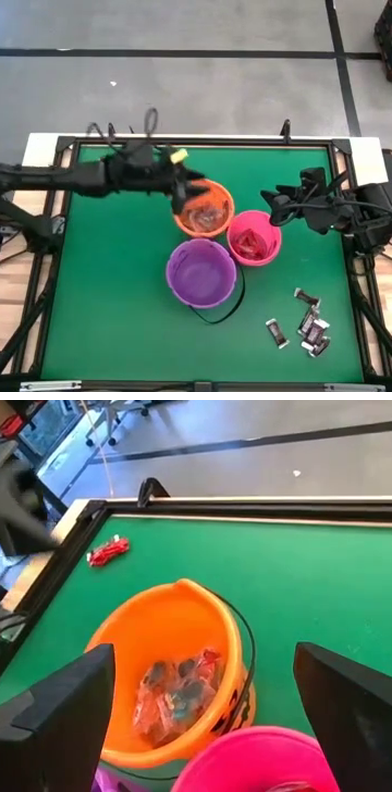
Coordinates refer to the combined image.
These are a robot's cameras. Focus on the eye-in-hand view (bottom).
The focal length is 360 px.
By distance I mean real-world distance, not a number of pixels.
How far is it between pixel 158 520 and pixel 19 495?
406 millimetres

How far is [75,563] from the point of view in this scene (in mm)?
720

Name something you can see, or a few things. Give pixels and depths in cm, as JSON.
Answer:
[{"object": "orange bucket", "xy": [171, 673], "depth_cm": 36.6}]

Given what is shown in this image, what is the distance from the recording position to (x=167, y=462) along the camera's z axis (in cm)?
264.2

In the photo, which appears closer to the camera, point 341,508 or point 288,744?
point 288,744

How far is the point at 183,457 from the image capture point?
8.430 ft

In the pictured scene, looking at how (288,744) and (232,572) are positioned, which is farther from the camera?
(232,572)

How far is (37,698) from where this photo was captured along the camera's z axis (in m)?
0.068

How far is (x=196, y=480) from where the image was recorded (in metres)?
2.334

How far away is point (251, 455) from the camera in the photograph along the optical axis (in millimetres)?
2201

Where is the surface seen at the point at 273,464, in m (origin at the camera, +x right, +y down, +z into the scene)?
(0.436, -0.744, 2.050)

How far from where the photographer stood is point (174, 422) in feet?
9.662

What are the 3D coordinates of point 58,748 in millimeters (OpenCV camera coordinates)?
(-25, 28, 65)

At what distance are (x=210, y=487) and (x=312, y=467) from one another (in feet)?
2.000

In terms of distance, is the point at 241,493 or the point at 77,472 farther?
the point at 77,472

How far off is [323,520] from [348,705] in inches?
17.63

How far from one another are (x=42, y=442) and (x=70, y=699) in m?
3.664

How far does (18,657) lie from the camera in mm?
639
